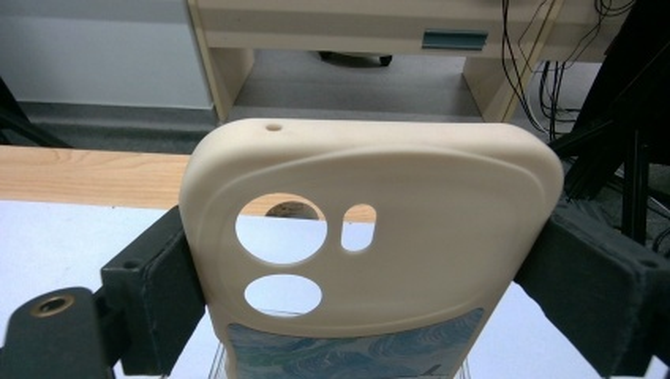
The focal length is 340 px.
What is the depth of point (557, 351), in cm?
20.6
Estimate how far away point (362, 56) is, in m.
1.947
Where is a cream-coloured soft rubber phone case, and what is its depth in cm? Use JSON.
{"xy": [459, 182], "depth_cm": 6.7}
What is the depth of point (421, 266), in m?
0.078
